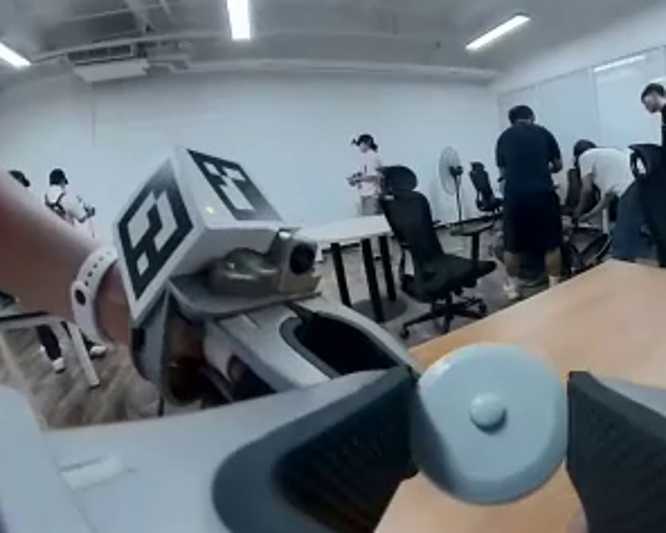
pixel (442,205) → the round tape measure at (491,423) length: 5.6 meters
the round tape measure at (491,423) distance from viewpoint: 0.1 meters
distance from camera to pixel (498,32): 3.2 meters
